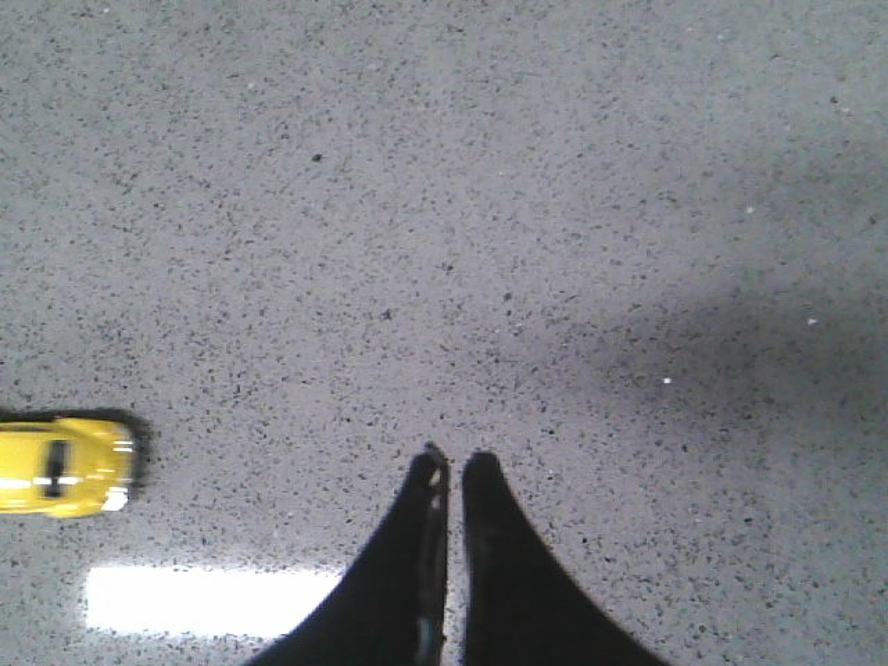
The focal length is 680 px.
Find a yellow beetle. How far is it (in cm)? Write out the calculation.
Pixel: (65, 468)
Edge pixels: (67, 418), (67, 516)
Size in pixels = 516 - 418 = 98 px
Actual size ≈ 4.5 cm
Depth = focal length × actual size / size in pixels = 680 × 4.5 / 98 = 31.2 cm
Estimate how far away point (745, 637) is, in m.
0.288
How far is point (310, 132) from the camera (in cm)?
35.6
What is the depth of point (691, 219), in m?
0.322
